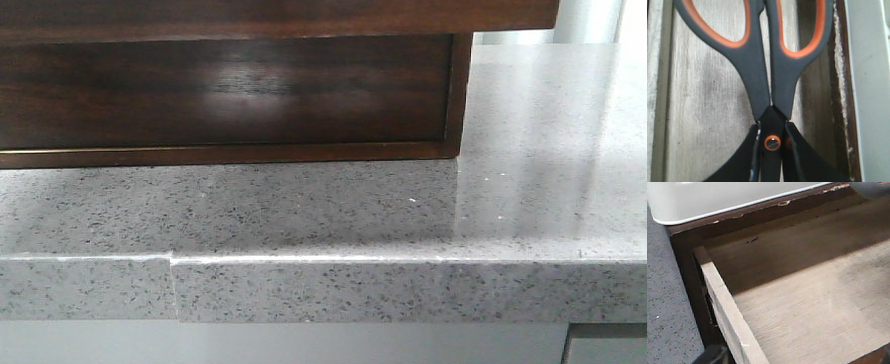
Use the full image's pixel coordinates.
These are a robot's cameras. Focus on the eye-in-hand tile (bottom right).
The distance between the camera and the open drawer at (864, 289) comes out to 32.7 cm.
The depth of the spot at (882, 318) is 29.8 cm.
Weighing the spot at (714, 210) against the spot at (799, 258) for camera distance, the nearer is the spot at (714, 210).
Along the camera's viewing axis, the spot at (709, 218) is 26.3 cm out.
